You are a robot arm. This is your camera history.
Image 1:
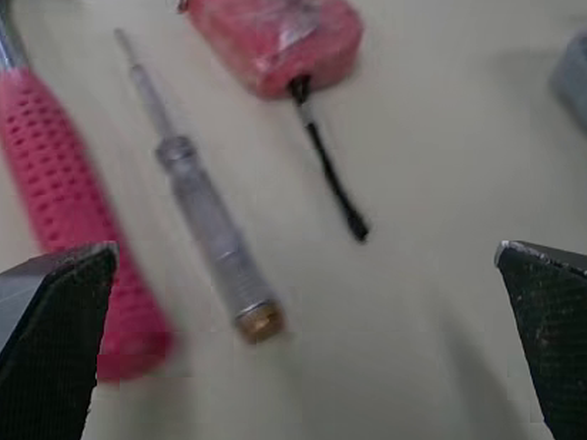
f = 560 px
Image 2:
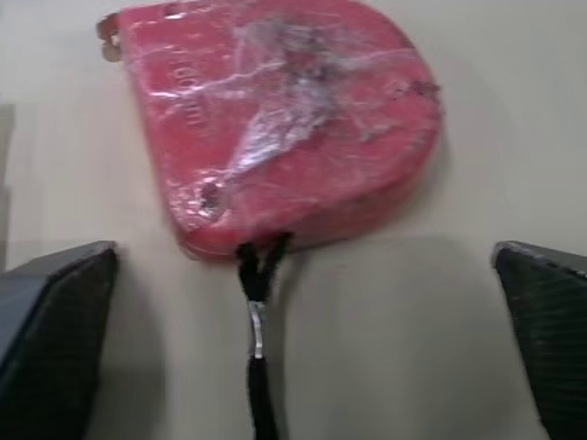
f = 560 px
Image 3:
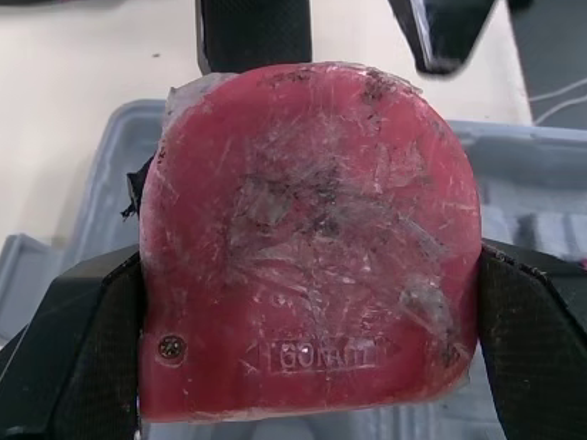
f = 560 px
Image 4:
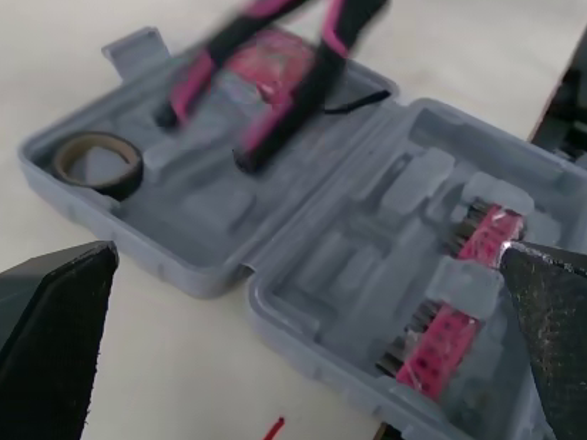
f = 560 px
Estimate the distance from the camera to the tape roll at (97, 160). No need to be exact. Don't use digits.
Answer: Twenty-seven centimetres
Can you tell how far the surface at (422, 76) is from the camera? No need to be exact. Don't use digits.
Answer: Forty-one centimetres
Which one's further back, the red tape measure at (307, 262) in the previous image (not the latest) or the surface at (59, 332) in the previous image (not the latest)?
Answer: The red tape measure at (307, 262) in the previous image (not the latest)
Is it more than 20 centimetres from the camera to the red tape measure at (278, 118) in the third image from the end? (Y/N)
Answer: N
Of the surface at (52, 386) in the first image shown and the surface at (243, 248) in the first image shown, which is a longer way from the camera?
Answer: The surface at (243, 248) in the first image shown
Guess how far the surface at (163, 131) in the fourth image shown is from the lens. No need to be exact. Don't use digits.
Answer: Twenty-nine centimetres
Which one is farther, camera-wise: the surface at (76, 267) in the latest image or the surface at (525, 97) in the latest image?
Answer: The surface at (525, 97) in the latest image
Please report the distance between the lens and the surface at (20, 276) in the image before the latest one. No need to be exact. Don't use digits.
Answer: Nineteen centimetres
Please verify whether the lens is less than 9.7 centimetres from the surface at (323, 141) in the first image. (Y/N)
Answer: N
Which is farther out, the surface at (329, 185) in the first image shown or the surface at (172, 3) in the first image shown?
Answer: The surface at (172, 3) in the first image shown
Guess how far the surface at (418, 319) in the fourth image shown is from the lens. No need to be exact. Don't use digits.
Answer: Twenty-four centimetres
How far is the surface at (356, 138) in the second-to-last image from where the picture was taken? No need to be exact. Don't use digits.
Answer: Ten centimetres
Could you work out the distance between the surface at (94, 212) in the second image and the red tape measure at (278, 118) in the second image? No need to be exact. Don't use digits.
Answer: Four centimetres
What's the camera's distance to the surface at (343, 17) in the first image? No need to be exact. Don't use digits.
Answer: Twenty-two centimetres
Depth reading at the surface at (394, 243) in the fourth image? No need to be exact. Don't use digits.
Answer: Twenty-seven centimetres
